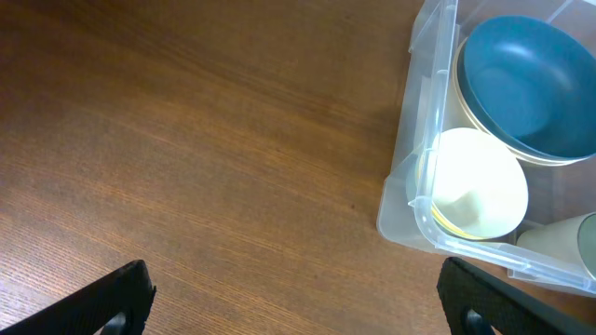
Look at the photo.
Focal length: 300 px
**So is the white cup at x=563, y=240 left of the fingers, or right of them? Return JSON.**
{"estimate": "right"}

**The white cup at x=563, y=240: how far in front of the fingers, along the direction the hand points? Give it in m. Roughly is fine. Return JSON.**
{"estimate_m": 0.17}

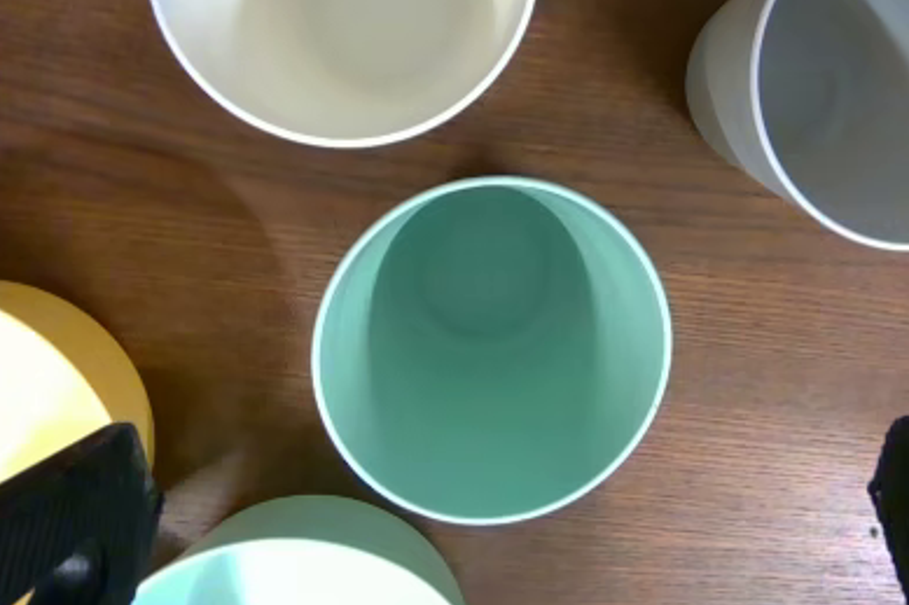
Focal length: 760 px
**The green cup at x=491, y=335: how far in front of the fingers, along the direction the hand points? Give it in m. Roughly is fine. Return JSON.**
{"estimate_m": 0.13}

